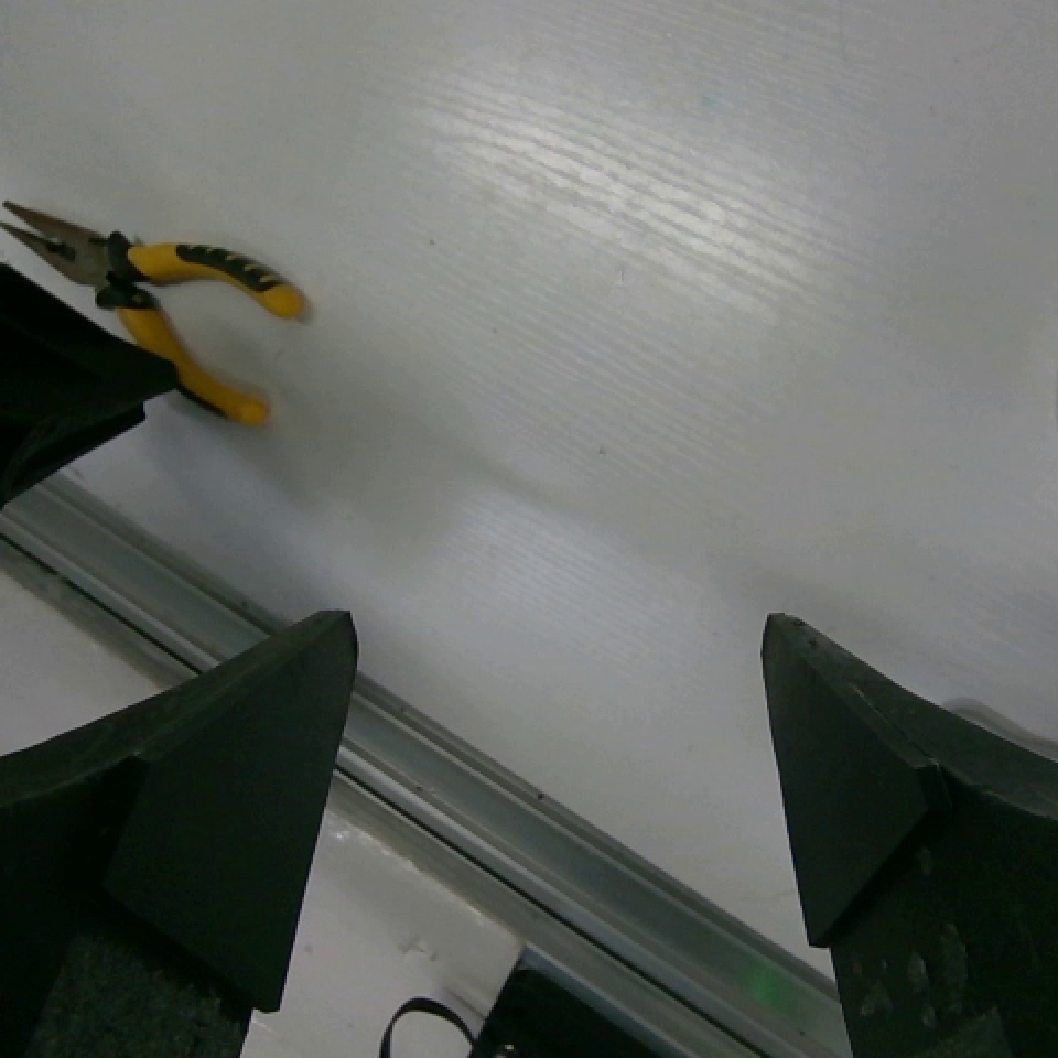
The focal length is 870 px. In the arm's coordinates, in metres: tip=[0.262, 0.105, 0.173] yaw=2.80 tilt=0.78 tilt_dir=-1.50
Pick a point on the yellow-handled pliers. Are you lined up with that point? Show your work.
Yellow-handled pliers: pixel (106, 263)
Going straight down, the gripper lands at: (747, 506)
Gap right in the image ≈ -0.277 m
Gap up in the image ≈ 0.092 m
Image right, in the arm's axes = (cos(yaw), sin(yaw)) = (cos(2.80), sin(2.80)) = (-0.942, 0.335)
Image up, in the arm's axes = (-sin(yaw), cos(yaw)) = (-0.335, -0.942)
Move = gap right * image right + gap up * image up = -0.277 * (-0.942, 0.335) + 0.092 * (-0.335, -0.942) = (0.230, -0.179) m
Goal = tip + move = (0.262, 0.105) + (0.230, -0.179) = (0.492, -0.074) m
Length of the move = sqrt(0.230^2 + (-0.179)^2) = 0.291 m
Lined up (within 0.02 m)? 0.291 >= 0.02, so no
